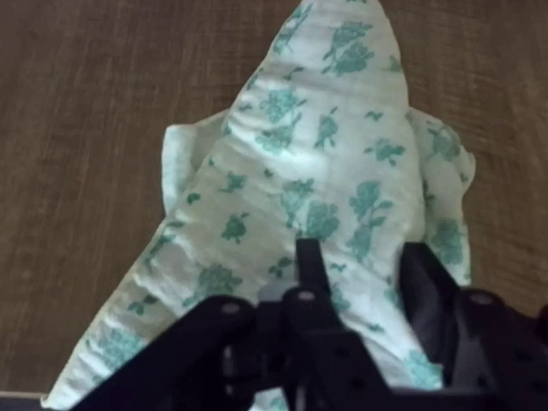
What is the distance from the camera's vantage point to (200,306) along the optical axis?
12.0 cm

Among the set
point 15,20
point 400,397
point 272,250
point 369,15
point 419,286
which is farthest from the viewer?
point 15,20

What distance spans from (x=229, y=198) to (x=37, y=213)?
0.256 feet

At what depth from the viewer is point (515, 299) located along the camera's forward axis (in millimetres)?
196

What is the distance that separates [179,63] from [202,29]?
2.4cm

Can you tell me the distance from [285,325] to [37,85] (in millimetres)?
171

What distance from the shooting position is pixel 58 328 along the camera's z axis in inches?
7.01

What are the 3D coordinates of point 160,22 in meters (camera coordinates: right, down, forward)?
(-0.054, -0.088, 0.250)

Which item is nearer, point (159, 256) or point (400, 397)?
point (400, 397)

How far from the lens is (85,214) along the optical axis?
0.20m

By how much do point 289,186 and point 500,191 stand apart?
0.10 metres

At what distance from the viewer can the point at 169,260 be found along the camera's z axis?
0.17 meters

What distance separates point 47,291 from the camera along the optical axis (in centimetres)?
18.4

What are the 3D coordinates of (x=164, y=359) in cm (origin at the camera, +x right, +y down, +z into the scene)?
(-2.1, 3.0, 10.0)

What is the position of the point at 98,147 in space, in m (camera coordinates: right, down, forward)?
(-0.073, -0.024, 0.214)

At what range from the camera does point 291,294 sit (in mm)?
129

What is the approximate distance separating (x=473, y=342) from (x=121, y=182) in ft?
0.49

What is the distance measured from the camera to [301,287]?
131 millimetres

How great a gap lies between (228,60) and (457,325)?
0.17 m

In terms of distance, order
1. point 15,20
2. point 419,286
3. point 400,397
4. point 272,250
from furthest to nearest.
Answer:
point 15,20 → point 272,250 → point 419,286 → point 400,397

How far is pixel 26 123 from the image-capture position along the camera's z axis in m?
0.22

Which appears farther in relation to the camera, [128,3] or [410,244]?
[128,3]

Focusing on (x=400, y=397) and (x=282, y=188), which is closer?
(x=400, y=397)
